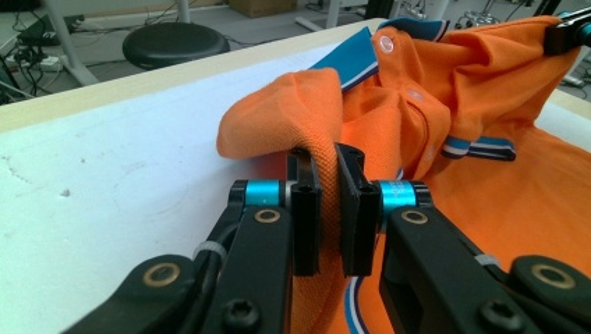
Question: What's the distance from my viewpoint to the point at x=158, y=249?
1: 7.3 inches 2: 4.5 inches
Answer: 1: 7.3 inches

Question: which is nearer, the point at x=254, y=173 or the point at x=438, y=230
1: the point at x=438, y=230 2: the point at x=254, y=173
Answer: 1: the point at x=438, y=230

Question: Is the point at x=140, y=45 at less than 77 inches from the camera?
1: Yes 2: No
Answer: 1: Yes

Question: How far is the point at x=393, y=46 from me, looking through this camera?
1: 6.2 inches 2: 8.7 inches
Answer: 2: 8.7 inches

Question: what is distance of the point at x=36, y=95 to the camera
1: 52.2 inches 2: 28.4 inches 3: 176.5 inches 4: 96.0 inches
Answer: 1: 52.2 inches

